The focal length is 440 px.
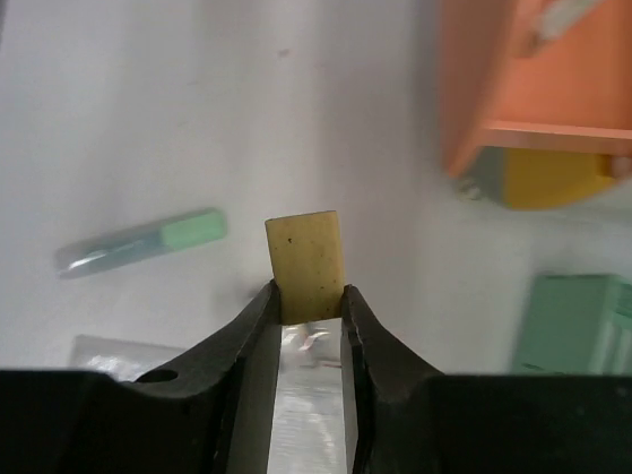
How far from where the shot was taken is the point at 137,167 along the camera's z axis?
0.337 meters

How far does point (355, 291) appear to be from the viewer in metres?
0.136

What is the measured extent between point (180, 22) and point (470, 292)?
1.075ft

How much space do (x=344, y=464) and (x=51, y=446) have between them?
0.352 m

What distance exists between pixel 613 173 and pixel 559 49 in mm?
78

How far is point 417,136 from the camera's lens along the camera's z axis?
1.266 ft

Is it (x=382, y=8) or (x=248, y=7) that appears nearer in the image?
(x=248, y=7)

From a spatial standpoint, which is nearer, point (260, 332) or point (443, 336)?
point (260, 332)

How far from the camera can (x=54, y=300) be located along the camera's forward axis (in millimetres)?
318

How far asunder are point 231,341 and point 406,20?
0.382 metres

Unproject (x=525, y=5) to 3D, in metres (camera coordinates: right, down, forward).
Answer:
(0.076, -0.084, 0.158)

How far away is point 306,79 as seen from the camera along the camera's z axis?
371 mm

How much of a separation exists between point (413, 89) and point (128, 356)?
1.040 feet

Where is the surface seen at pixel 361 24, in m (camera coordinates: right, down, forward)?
(0.039, -0.185, 0.385)

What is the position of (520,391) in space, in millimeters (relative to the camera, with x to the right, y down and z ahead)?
(15, 12, 32)

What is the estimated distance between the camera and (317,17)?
0.378 meters

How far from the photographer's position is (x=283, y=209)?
356 mm

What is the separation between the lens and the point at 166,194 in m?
0.340

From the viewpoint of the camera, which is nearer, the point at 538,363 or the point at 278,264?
the point at 278,264

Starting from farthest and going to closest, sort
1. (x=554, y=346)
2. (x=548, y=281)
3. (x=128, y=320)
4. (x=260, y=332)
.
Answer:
(x=548, y=281), (x=554, y=346), (x=128, y=320), (x=260, y=332)

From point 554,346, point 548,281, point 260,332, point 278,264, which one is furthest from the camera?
point 548,281

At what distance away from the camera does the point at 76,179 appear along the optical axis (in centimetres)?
32.9

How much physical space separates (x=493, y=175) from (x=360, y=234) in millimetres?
137
